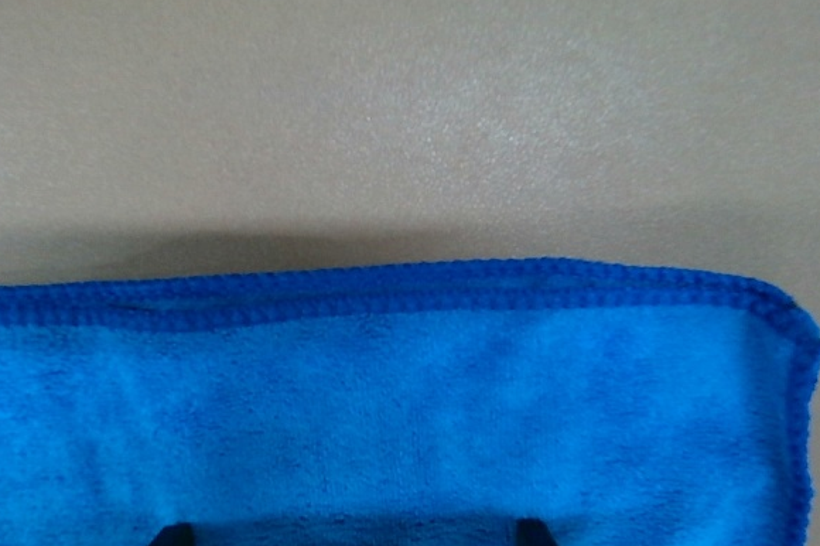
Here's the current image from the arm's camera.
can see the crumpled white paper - no
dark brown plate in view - no
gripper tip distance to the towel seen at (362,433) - 4.0 cm
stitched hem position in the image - (362,286)
